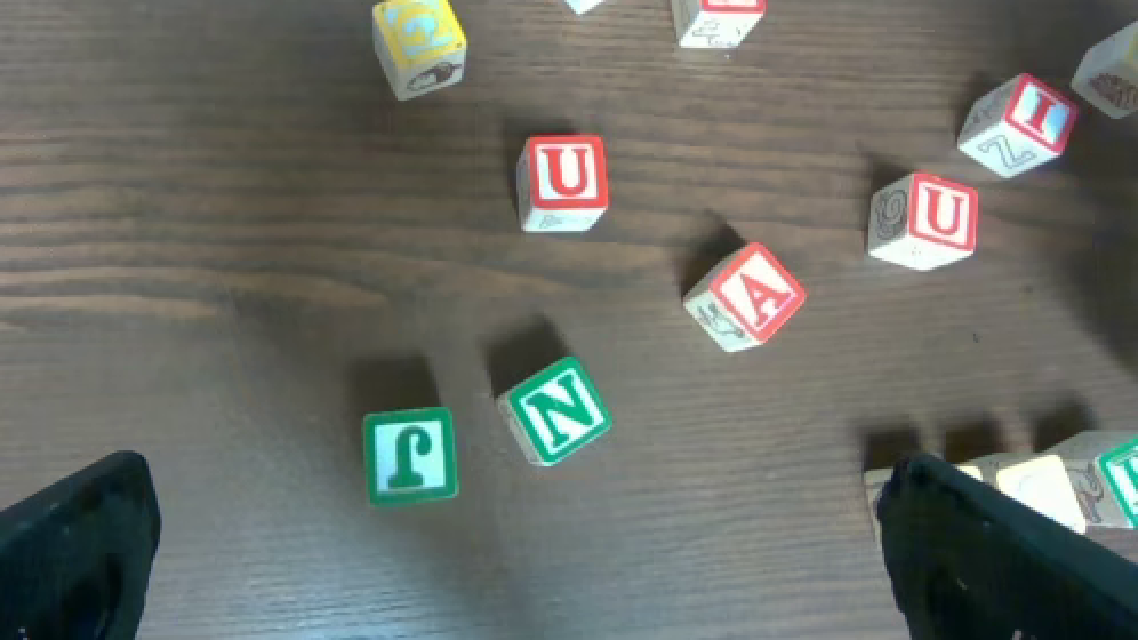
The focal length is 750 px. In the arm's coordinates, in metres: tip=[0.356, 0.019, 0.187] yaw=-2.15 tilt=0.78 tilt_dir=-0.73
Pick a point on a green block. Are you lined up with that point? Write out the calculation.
Green block: pixel (407, 435)
Where the gripper would land if lowered vertically: (436, 484)
Gap right in the image ≈ -0.010 m
Gap up in the image ≈ 0.016 m
Image right, in the arm's axes = (cos(yaw), sin(yaw)) = (cos(-2.15), sin(-2.15)) = (-0.547, -0.837)
Image up, in the arm's axes = (-sin(yaw), cos(yaw)) = (0.837, -0.547)
Move = gap right · image right + gap up · image up = -0.010 · (-0.547, -0.837) + 0.016 · (0.837, -0.547) = (0.019, 0.000) m
Target = tip + move = (0.356, 0.019) + (0.019, 0.000) = (0.375, 0.019) m
Distance to move = √(0.019² + 0.000²) = 0.019 m
Lined up (within 0.02 m)? 0.019 < 0.02, so yes
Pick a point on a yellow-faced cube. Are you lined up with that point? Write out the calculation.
Yellow-faced cube: pixel (412, 19)
Where the gripper would land if lowered vertically: (436, 484)
Gap right in the image ≈ -0.017 m
Gap up in the image ≈ 0.176 m
Image right, in the arm's axes = (cos(yaw), sin(yaw)) = (cos(-2.15), sin(-2.15)) = (-0.547, -0.837)
Image up, in the arm's axes = (-sin(yaw), cos(yaw)) = (0.837, -0.547)
Move = gap right · image right + gap up · image up = -0.017 · (-0.547, -0.837) + 0.176 · (0.837, -0.547) = (0.157, -0.082) m
Target = tip + move = (0.356, 0.019) + (0.157, -0.082) = (0.513, -0.063) m
Distance to move = √(0.157² + (-0.082)²) = 0.177 m
Lined up (within 0.02 m)? 0.177 ≥ 0.02, so no
